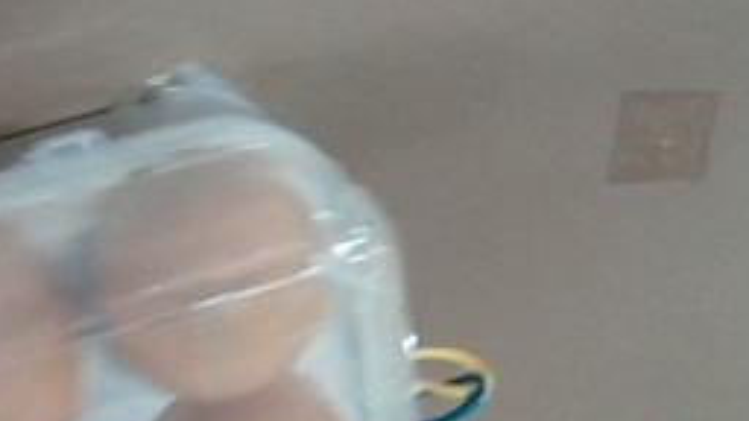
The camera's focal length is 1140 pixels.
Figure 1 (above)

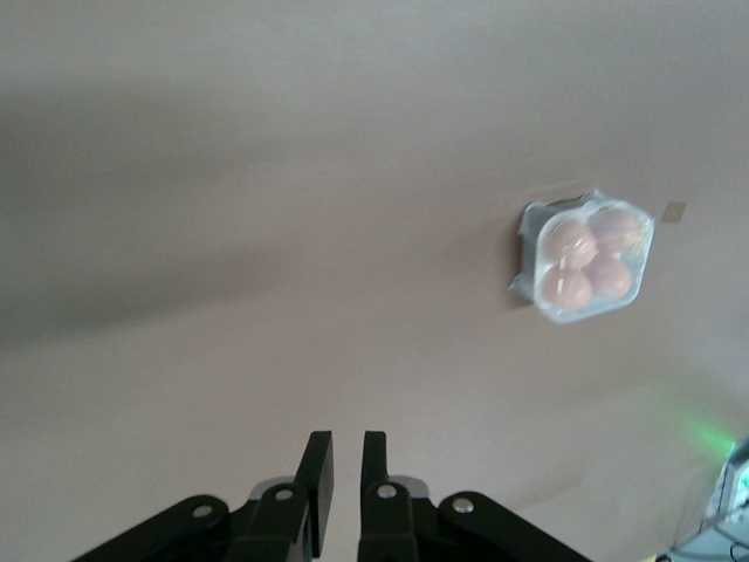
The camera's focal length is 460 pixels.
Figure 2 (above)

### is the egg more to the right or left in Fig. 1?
left

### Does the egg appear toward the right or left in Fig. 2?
right

